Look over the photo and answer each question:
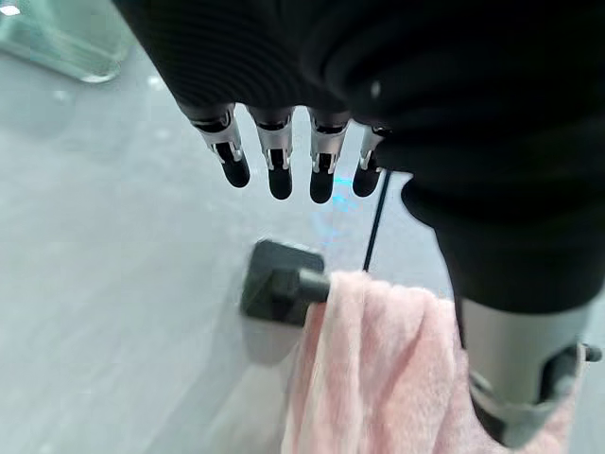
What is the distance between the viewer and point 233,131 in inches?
5.08

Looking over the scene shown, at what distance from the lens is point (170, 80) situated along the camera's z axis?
3.20 inches

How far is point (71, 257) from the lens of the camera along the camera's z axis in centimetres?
22.7

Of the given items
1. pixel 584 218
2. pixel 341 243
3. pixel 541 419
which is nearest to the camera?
pixel 584 218

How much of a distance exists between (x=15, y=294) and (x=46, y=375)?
6.3cm

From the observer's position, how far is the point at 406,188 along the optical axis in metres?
0.066

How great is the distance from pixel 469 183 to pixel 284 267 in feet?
0.768

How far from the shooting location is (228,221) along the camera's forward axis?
0.271 metres

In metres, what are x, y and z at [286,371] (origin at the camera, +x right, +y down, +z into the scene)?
(-0.021, 0.120, 0.283)

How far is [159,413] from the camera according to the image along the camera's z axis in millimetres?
243

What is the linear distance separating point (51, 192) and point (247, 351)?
0.654 feet

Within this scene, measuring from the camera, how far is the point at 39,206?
222 mm

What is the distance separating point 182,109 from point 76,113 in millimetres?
202

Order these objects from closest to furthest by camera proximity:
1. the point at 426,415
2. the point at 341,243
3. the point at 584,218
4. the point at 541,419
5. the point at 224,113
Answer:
the point at 584,218, the point at 541,419, the point at 224,113, the point at 426,415, the point at 341,243

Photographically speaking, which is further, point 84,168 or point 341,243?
point 341,243

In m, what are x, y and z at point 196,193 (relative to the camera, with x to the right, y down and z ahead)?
(-0.099, -0.045, 0.263)

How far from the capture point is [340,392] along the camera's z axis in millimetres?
219

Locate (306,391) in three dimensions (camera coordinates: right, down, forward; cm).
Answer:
(-0.1, 11.2, 22.8)

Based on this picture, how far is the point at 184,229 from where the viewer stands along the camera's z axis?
258 mm

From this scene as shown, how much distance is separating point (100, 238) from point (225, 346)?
134mm

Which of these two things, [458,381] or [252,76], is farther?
[458,381]

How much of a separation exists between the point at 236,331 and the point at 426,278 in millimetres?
222

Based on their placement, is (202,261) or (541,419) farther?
(202,261)
